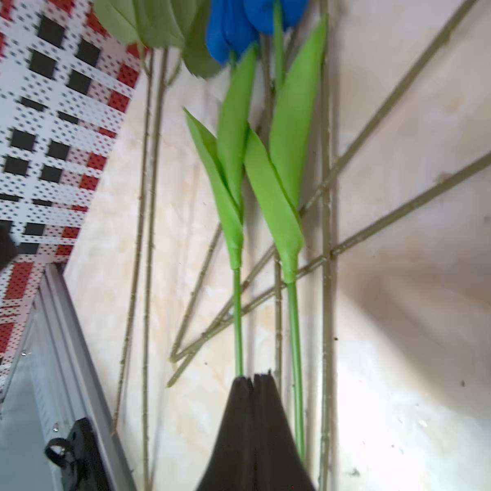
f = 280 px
Along the gripper's pointing direction, the smooth bright-green tulip stem at x=290, y=285 lies ahead of the fingertips by 2.2 in.
From the hand's current position, the smooth bright-green tulip stem at x=290, y=285 is to the right.
From the hand's current position, the blue bloom at x=233, y=33 is to the left.
Seen from the camera, the blue bloom at x=233, y=33 lies at a depth of 6.3 in.
In the wrist camera frame, the gripper points at the blue bloom at x=233, y=33 by going up.
